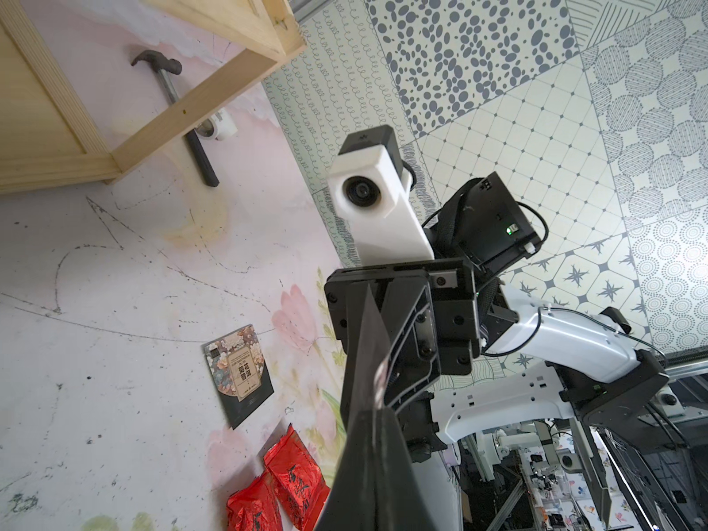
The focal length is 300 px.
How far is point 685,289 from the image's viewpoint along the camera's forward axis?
0.597 metres

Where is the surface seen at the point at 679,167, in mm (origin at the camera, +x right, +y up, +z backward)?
(636, 179, -535)

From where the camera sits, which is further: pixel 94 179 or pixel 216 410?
pixel 216 410

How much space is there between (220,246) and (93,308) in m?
0.159

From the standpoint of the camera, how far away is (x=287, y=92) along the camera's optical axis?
723 mm

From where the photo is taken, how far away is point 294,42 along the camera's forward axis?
0.703ft

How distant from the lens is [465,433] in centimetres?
46.1

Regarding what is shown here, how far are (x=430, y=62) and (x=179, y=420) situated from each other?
70.6 cm

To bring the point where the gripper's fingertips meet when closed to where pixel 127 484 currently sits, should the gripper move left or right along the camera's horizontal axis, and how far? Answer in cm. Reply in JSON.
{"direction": "left", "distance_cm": 17.7}

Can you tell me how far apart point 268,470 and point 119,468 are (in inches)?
5.93

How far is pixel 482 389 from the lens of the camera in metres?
0.457

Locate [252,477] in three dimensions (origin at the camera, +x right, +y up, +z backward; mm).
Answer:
(-109, -215, -336)

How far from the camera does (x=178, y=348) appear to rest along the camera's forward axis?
0.310 m

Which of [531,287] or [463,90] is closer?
[463,90]

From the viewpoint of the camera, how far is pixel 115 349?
263mm

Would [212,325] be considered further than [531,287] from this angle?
No

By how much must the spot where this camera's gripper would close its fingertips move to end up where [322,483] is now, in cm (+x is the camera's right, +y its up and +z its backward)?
(-4.5, -20.9, -29.0)

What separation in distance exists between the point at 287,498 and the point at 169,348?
206 millimetres

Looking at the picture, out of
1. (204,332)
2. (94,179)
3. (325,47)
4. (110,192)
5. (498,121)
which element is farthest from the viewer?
(325,47)

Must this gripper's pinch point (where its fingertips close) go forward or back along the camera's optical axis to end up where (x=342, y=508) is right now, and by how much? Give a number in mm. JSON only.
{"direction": "back", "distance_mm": 35}

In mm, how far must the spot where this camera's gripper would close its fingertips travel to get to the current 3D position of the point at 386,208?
100

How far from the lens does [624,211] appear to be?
58.4 cm

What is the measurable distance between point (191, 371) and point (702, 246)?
3.031 feet

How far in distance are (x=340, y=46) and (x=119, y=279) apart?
2.065ft

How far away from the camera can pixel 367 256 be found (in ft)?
0.669

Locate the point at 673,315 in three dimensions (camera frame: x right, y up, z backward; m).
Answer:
(0.713, -0.104, -0.619)

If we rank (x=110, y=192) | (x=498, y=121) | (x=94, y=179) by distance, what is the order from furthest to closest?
(x=498, y=121), (x=110, y=192), (x=94, y=179)
